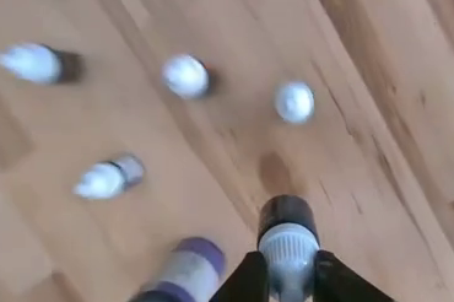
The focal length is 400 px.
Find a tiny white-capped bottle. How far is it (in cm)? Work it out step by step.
Position in the image: (113, 174)
Edge pixels: (103, 162), (114, 197)
Apparent size = √((114 − 103)² + (197 − 162)²) = 37 px
Real size ≈ 1.9 cm
Depth = focal length × real size ÷ apparent size = 400 × 1.9 ÷ 37 = 20.5 cm
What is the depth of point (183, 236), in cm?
24.1
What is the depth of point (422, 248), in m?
0.23
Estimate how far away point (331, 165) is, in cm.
21.9
